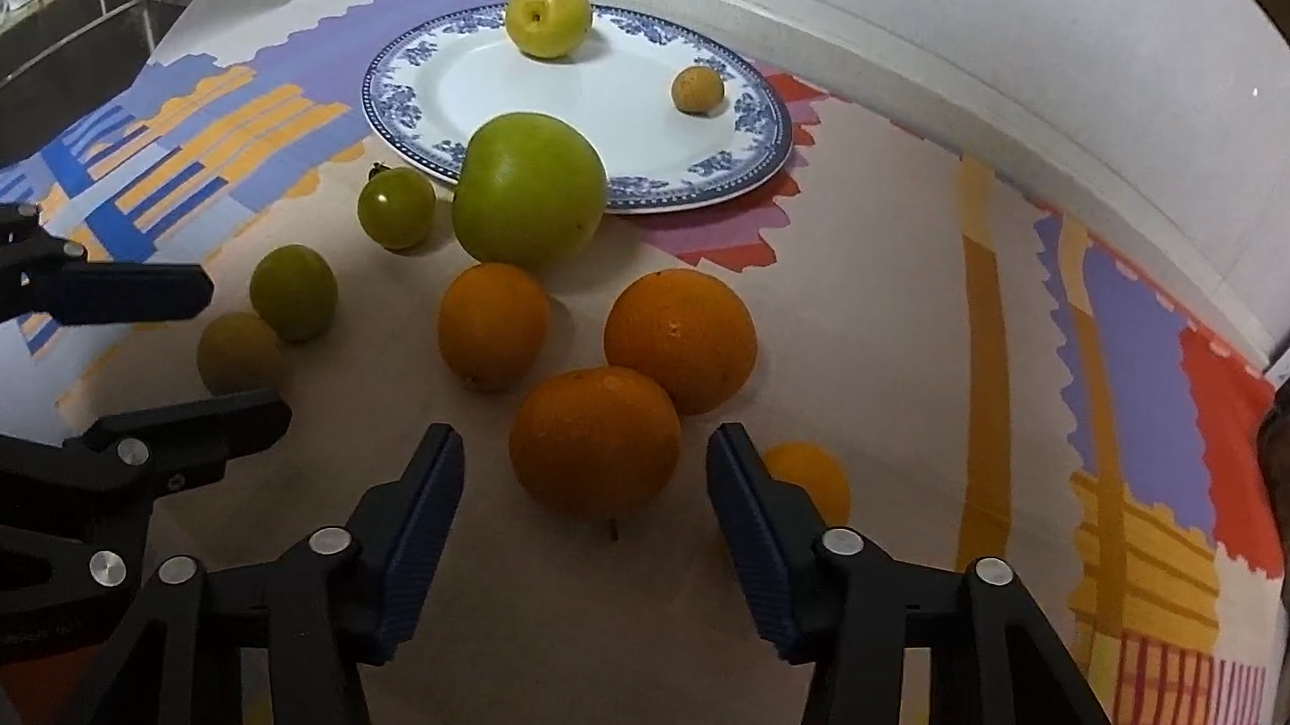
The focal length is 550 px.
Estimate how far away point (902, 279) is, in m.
0.215
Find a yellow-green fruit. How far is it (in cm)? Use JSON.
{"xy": [292, 282], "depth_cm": 14.6}
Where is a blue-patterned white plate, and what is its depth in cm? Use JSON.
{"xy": [455, 73], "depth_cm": 27.5}
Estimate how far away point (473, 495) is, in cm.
13.5
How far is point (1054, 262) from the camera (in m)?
0.249
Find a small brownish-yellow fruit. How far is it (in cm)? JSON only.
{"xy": [698, 89], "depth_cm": 26.2}
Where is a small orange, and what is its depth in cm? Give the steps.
Position in the image: (678, 326)
Opposite edges: (623, 292), (746, 379)
Apparent size = √((746 - 623)² + (379 - 292)²) = 151 px
Real size ≈ 4.1 cm
Distance from the camera = focal length × real size / apparent size = 550 × 4.1 / 151 = 14.9 cm
